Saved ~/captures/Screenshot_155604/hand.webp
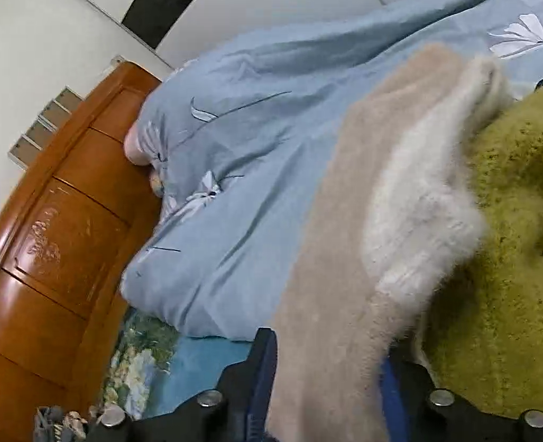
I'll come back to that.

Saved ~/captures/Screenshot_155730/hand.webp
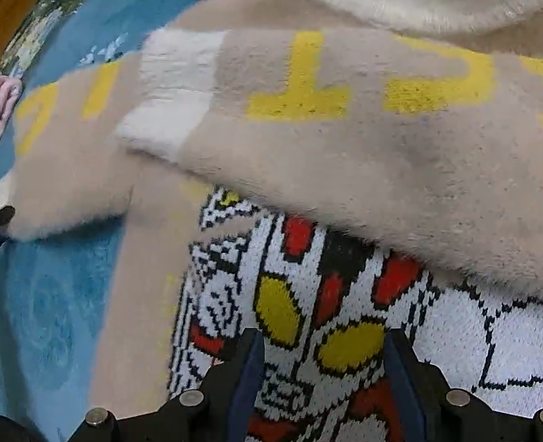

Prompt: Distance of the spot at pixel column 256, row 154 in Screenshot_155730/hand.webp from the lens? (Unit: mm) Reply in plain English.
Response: Estimated at 155 mm.

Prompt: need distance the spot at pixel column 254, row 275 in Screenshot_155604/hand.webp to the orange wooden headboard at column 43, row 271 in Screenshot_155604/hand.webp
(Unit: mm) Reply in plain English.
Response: About 869 mm apart.

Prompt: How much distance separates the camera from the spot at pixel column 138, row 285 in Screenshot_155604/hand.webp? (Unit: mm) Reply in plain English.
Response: It's roughly 622 mm from the lens.

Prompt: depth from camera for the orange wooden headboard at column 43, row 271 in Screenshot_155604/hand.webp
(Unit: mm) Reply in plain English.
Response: About 899 mm from the camera.

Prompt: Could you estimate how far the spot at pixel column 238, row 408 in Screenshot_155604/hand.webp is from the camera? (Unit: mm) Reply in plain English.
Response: About 74 mm from the camera.

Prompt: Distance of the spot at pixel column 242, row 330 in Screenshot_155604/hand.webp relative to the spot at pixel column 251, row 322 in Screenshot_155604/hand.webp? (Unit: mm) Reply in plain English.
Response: Close to 25 mm.

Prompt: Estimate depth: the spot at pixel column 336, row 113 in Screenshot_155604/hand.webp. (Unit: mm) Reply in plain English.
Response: Around 498 mm.

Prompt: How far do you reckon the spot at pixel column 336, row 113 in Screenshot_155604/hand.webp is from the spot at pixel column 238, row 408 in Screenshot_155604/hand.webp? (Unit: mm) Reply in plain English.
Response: About 491 mm, straight-line.

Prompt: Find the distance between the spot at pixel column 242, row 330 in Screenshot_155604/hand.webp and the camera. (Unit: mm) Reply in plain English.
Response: About 467 mm.

